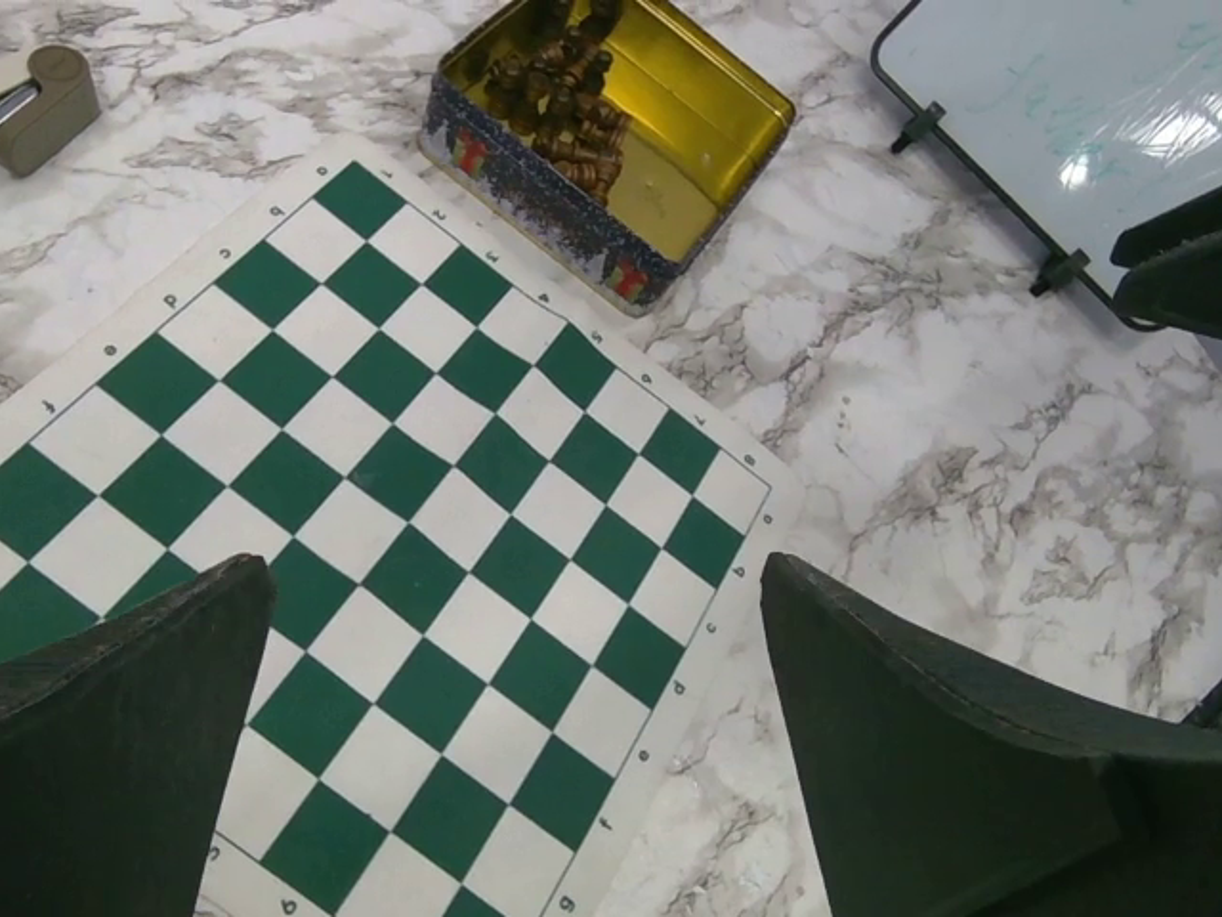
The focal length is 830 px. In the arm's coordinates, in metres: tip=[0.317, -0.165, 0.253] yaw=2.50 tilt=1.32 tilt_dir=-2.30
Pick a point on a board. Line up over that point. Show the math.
Board: at (352, 405)
Going straight down, the gripper lands at: (361, 733)
Offset right in the picture ≈ -0.018 m
Offset up in the picture ≈ 0.151 m
Picture right, in the arm's axes = (cos(yaw), sin(yaw)) = (cos(2.50), sin(2.50)) = (-0.801, 0.598)
Picture up, in the arm's axes = (-sin(yaw), cos(yaw)) = (-0.598, -0.801)
Move = offset right × picture right + offset up × picture up = -0.018 × (-0.801, 0.598) + 0.151 × (-0.598, -0.801) = (-0.076, -0.132) m
Target = tip + move = (0.317, -0.165) + (-0.076, -0.132) = (0.241, -0.297) m
Distance to move = √((-0.076)² + (-0.132)²) = 0.152 m
Lined up before the move (within 0.02 m)? 0.152 ≥ 0.02, so no
